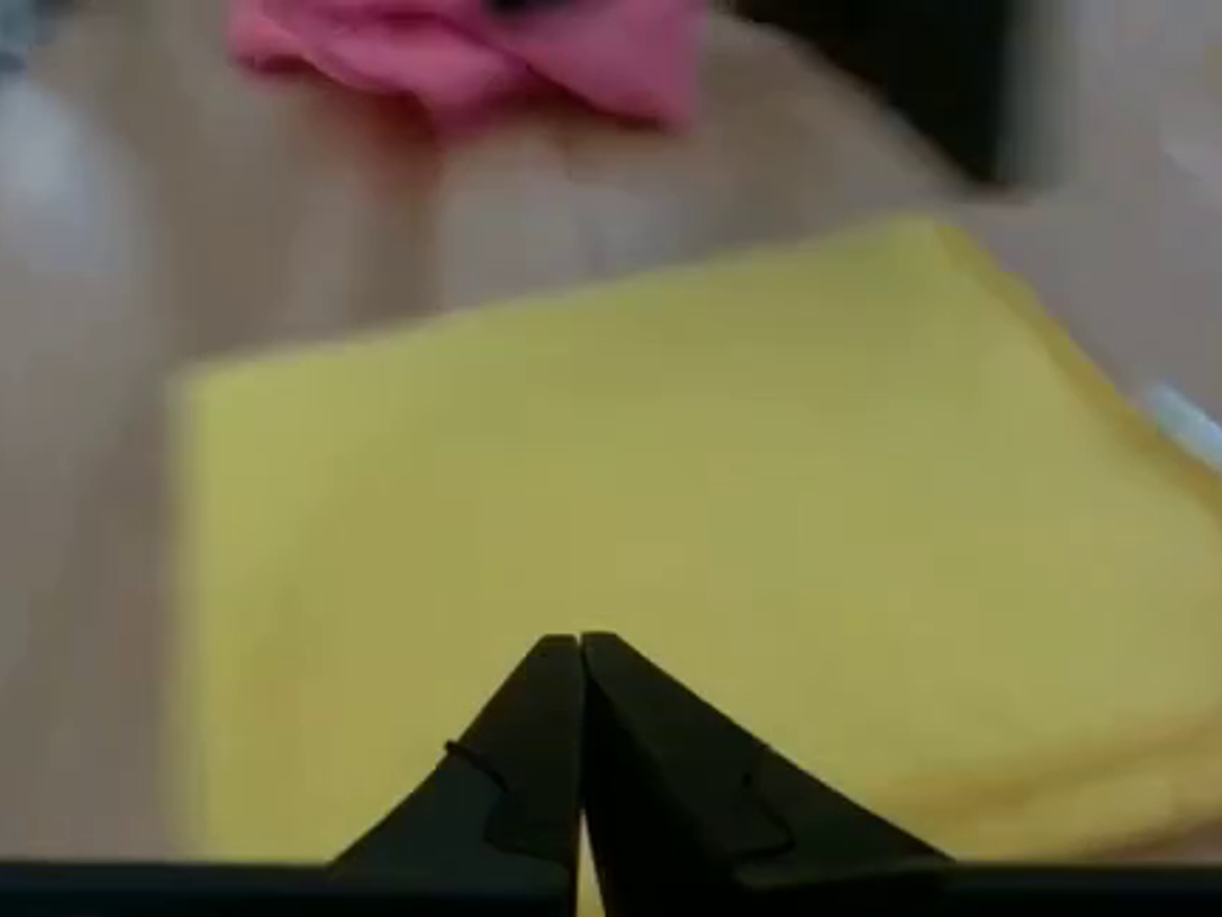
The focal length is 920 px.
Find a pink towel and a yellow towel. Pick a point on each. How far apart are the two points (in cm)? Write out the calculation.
Pink towel: at (434, 52), depth: about 30.9 cm
Yellow towel: at (784, 462), depth: about 20.2 cm
Gap across the image: about 16.6 cm
Depth gap = 30.9 - 20.2 = 10.7 cm
Straight-line distance = sqrt(gap across the image^2 + depth gap^2) = sqrt(16.6^2 + 10.7^2) = 19.7 cm
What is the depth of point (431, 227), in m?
0.274
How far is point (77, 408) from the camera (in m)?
0.225
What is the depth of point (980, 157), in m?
0.181
